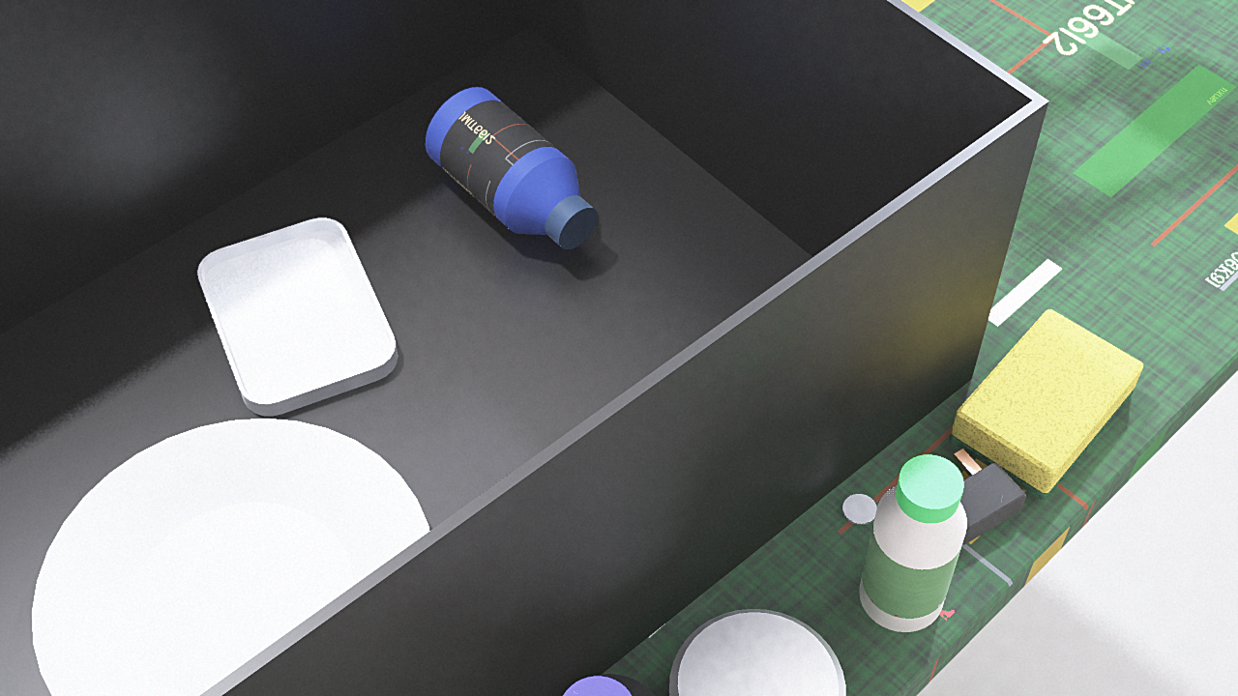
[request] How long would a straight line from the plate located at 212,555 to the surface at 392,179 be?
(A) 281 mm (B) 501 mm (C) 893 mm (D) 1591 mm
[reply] A
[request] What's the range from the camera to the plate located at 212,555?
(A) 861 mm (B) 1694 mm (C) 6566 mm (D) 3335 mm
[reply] A
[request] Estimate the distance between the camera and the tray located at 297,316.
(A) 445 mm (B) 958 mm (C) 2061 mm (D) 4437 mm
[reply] B
